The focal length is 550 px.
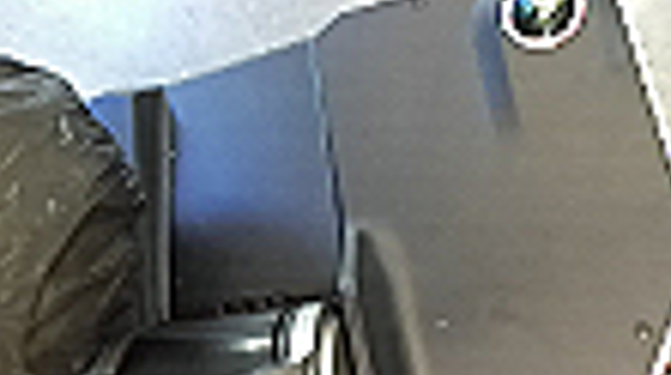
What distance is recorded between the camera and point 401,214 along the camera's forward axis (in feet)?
1.367

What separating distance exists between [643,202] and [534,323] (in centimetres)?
10.6

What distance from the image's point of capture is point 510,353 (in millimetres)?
379

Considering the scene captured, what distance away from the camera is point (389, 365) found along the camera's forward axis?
0.390 metres

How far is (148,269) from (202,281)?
0.176 feet

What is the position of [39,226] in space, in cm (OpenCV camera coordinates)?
(-16.6, 2.2, 29.5)

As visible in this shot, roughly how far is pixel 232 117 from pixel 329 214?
0.502ft

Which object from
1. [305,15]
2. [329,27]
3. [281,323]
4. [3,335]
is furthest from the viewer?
[305,15]

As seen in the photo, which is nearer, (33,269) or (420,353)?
(33,269)

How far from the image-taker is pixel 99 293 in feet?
1.133

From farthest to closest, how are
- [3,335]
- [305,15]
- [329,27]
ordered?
[305,15] → [329,27] → [3,335]

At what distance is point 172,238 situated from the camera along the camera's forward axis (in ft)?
1.703

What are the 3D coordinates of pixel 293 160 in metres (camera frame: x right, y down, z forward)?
(-0.039, -0.024, 0.491)

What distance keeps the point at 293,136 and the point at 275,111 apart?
0.035 metres

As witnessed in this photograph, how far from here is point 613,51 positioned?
0.392 meters

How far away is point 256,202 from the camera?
19.51 inches

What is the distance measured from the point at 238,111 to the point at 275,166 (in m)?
0.076

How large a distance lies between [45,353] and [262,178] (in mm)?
247

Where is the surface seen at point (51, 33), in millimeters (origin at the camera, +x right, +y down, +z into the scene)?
(-495, -269, 925)

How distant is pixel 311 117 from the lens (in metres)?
0.492

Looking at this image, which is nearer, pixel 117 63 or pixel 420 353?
pixel 420 353

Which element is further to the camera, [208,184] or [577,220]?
[208,184]

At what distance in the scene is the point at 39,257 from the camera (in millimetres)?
292
